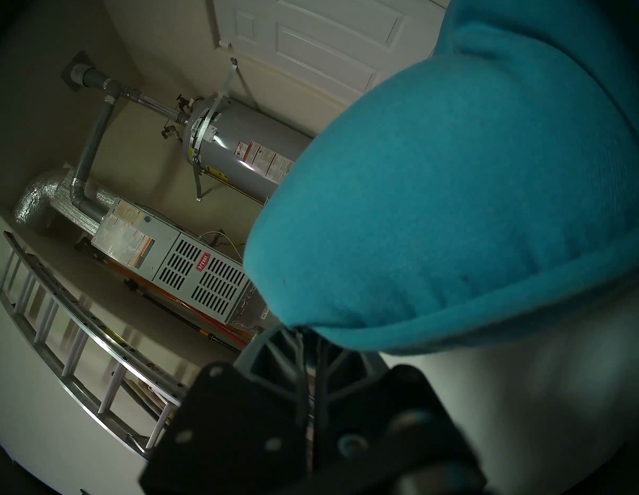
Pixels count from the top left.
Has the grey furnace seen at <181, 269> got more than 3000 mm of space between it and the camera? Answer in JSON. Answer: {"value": false}
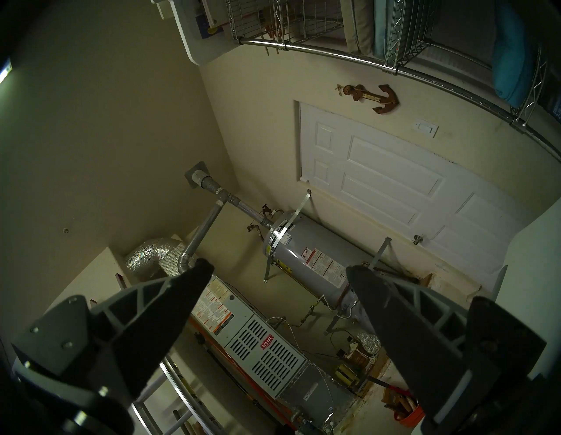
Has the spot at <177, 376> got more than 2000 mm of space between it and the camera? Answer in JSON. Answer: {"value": false}
